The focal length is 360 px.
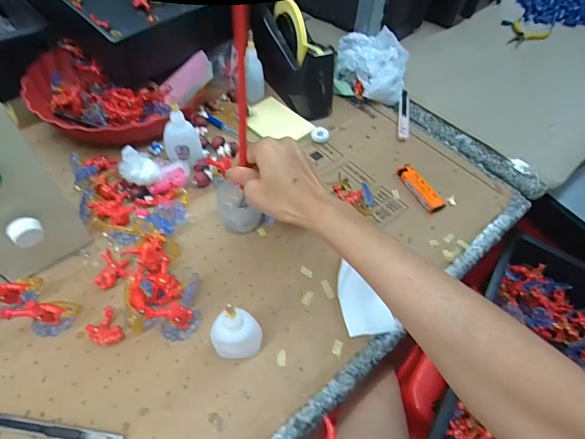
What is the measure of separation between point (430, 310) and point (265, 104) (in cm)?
45.6

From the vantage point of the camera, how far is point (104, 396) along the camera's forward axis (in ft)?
1.051

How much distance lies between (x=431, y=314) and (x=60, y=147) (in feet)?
1.700

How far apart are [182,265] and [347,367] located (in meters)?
0.206

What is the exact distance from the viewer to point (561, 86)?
67.3cm

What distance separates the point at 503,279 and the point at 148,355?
596mm

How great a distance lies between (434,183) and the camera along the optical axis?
508mm

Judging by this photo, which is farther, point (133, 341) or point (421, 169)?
point (421, 169)

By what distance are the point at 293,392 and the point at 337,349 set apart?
5.8 cm

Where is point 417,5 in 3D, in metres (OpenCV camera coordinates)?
(0.249, -0.426, 0.723)

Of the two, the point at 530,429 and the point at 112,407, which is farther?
the point at 112,407

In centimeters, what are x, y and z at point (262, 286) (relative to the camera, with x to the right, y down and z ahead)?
(-3.3, 7.2, 39.1)

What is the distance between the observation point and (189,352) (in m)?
0.347

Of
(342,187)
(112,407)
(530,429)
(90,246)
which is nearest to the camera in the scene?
(530,429)

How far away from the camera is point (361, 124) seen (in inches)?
22.86

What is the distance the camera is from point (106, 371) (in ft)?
1.090

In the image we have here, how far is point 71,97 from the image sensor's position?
50.5 cm

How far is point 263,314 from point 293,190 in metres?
0.137

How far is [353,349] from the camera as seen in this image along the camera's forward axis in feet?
1.185

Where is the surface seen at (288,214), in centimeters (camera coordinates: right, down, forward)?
(-0.3, -0.5, 31.7)

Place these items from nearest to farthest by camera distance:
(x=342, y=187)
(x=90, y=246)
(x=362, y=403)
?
(x=90, y=246), (x=342, y=187), (x=362, y=403)

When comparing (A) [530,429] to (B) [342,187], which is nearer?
(A) [530,429]

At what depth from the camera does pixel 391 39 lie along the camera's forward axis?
600 mm
